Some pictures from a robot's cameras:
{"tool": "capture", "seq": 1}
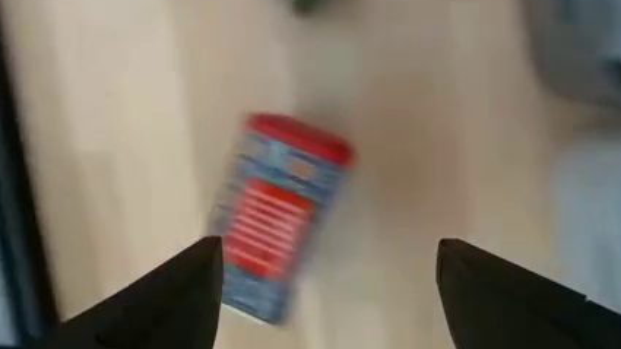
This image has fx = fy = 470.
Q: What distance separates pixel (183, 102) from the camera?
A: 25.5 centimetres
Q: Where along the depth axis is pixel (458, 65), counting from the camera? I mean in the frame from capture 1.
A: 24.2 centimetres
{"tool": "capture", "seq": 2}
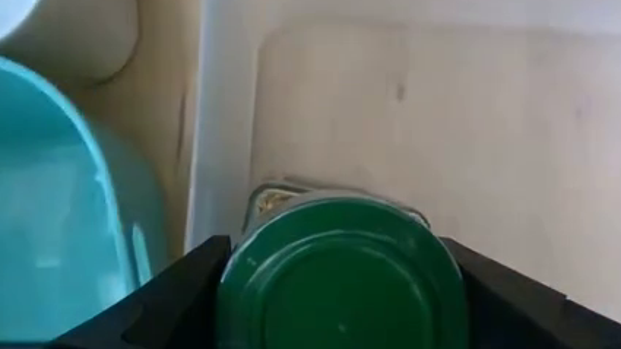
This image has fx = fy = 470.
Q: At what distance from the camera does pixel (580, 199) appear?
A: 19.1 centimetres
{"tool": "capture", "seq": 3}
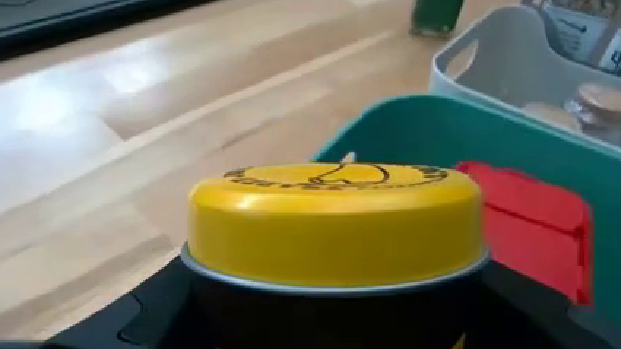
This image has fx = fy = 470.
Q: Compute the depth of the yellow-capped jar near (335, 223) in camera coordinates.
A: 6.4 centimetres
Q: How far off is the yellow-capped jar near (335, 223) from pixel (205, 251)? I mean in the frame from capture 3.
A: 2.2 centimetres
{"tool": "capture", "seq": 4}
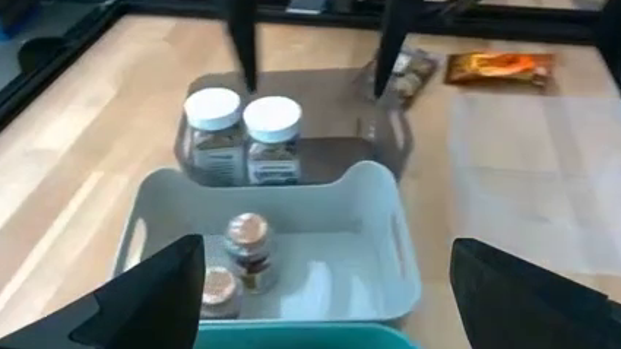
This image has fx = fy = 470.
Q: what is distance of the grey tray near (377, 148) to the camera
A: 50.9 centimetres
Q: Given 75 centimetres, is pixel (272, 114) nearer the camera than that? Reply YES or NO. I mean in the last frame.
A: YES
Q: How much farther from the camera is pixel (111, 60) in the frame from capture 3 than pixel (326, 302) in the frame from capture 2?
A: 29.2 centimetres
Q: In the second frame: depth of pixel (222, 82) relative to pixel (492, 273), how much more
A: 10.2 centimetres
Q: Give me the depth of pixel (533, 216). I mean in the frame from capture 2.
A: 19.0 centimetres
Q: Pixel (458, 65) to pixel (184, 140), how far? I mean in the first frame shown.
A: 14.8 centimetres
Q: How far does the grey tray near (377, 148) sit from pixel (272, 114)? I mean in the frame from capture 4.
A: 17.1 centimetres
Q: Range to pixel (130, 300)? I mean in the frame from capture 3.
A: 7.0 centimetres
